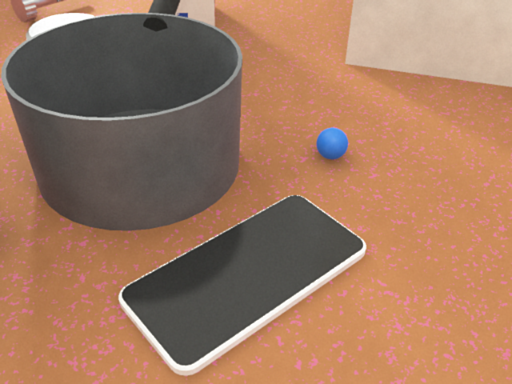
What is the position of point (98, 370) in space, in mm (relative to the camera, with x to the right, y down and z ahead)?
(-88, 101, 308)

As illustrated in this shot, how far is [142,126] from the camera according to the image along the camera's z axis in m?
0.340

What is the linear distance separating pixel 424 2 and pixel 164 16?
0.857ft

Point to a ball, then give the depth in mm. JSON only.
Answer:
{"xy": [332, 143], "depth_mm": 449}

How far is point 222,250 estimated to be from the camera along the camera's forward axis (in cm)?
37.1

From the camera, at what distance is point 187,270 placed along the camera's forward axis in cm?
35.7

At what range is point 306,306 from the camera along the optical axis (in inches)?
13.60

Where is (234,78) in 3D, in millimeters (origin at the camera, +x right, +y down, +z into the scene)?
(-15, -78, 379)

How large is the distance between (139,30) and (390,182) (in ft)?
0.813

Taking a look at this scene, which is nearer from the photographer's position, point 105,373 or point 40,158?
point 105,373

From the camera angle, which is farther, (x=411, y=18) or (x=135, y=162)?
(x=411, y=18)

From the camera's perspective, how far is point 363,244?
0.378 meters

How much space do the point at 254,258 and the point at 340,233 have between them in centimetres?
6.6

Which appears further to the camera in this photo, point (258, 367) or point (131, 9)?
point (131, 9)

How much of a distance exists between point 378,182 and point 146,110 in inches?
8.88

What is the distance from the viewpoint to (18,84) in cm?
40.7

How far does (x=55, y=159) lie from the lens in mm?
364

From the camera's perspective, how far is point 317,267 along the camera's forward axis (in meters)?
0.360
